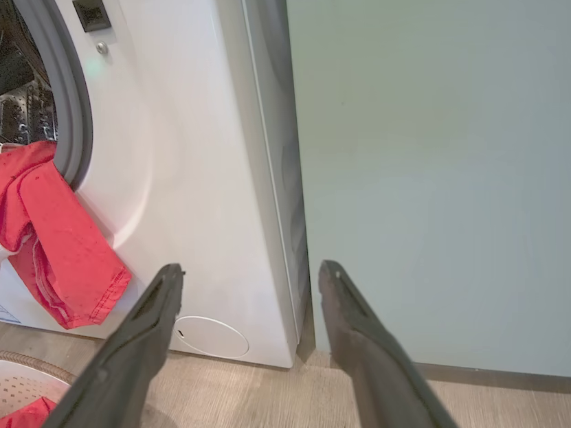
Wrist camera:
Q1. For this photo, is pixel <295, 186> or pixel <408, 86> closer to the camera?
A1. pixel <408, 86>

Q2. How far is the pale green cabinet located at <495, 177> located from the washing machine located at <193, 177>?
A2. 22.4 centimetres

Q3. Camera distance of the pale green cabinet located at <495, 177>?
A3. 24.6 centimetres

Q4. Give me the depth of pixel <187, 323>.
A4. 44.7 centimetres

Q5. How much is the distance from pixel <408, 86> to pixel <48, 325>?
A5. 67.5 centimetres

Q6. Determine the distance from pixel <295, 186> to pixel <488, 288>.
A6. 19.7 centimetres

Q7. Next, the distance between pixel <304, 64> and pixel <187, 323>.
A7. 37.0 centimetres

